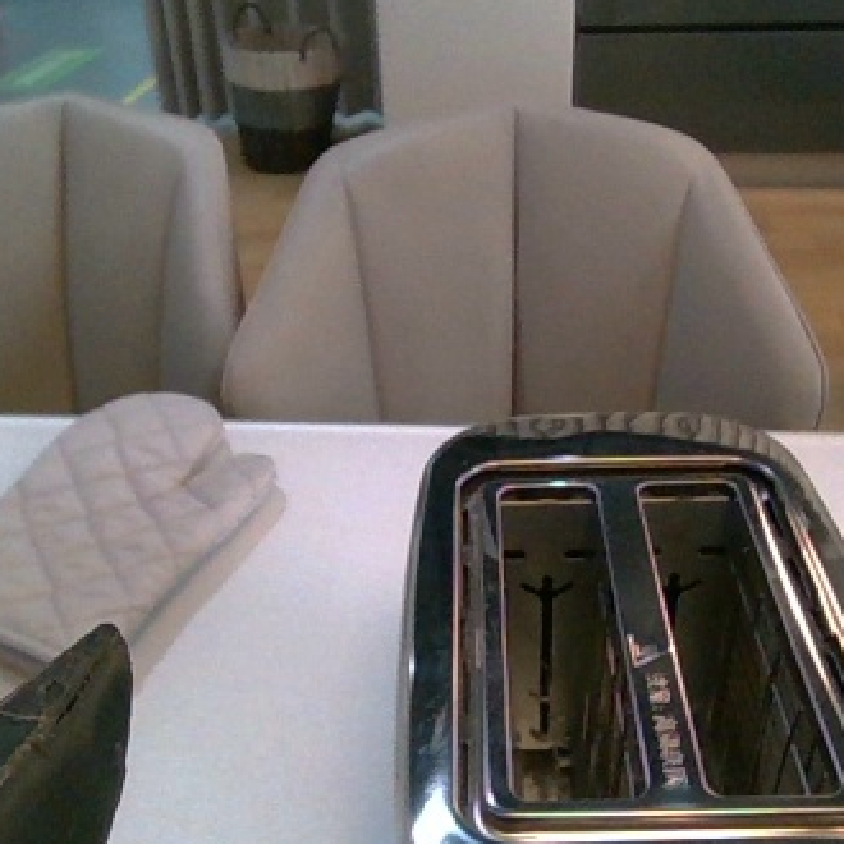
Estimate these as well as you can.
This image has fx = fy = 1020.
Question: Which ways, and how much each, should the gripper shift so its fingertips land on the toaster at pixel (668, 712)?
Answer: 0.054 m right, 0.157 m down, 0.151 m forward

